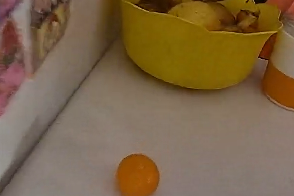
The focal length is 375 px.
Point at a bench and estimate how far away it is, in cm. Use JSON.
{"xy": [201, 130], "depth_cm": 37.0}
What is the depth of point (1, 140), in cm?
22.9
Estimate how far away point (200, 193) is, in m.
0.297
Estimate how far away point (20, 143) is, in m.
0.271
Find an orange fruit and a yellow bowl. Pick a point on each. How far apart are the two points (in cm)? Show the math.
Orange fruit: pixel (137, 176), depth: about 27.1 cm
Yellow bowl: pixel (181, 54), depth: about 38.3 cm
Gap across the image: about 12.2 cm
Depth gap = 38.3 - 27.1 = 11.2 cm
Straight-line distance = sqrt(gap across the image^2 + depth gap^2) = sqrt(12.2^2 + 11.2^2) = 16.6 cm
